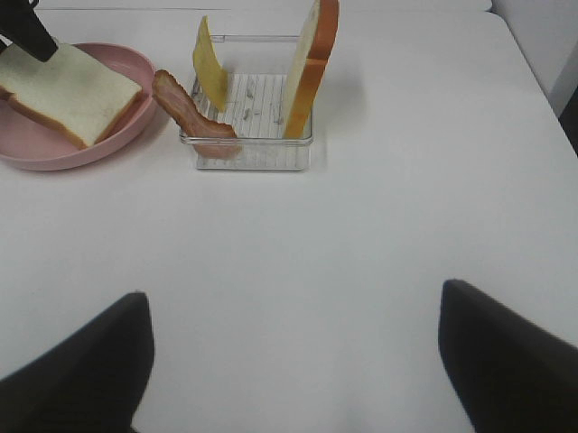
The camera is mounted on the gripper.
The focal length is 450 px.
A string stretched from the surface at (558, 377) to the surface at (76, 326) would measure 37.5 centimeters.
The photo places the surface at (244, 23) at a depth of 66.4 centimeters.
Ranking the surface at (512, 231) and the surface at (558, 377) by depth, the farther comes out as the surface at (512, 231).
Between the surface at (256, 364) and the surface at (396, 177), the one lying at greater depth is the surface at (396, 177).
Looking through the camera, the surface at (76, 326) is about 37.1 centimeters away.
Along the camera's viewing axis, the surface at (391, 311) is 37.2 centimeters out.
